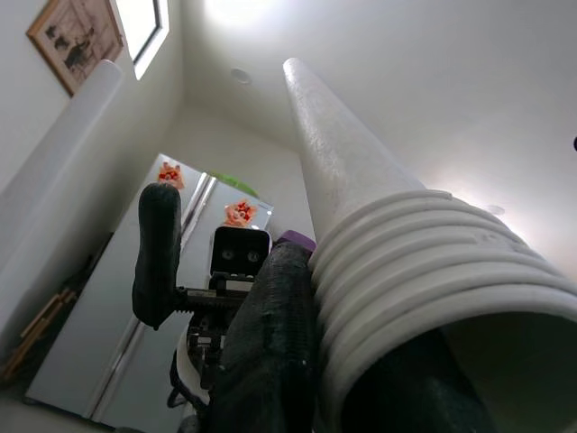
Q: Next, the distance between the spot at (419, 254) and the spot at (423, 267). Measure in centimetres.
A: 0.3cm
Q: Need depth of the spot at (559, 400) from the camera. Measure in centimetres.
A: 6.9cm
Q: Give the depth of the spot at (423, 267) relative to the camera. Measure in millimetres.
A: 60mm
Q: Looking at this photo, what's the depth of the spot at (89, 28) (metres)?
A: 1.107m
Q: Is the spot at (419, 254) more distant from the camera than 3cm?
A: yes
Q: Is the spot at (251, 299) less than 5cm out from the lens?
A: no
